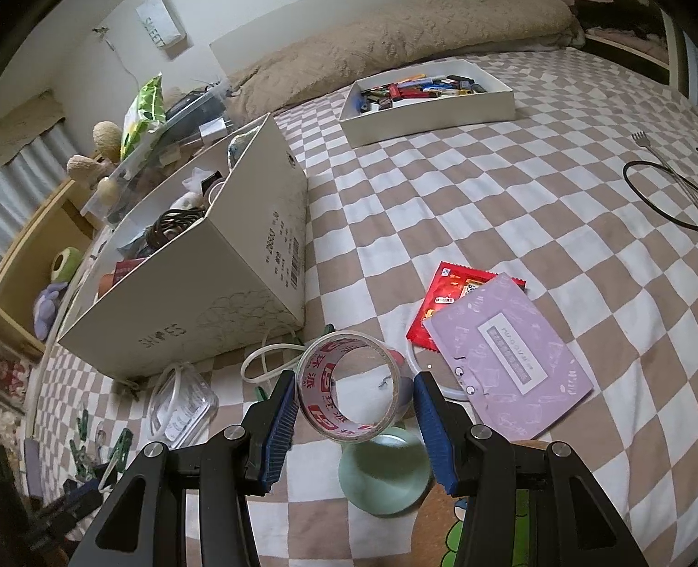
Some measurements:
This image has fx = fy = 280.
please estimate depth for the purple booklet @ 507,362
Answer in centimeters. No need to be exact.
Around 13cm
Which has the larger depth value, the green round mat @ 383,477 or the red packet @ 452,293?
The red packet
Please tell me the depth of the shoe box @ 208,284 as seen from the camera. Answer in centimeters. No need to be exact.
Around 17cm
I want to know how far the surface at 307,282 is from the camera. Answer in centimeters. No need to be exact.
Around 25cm
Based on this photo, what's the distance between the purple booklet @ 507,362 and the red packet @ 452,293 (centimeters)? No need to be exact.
Around 6cm
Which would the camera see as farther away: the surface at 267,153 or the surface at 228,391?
The surface at 267,153
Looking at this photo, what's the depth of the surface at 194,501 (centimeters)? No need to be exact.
Around 14cm
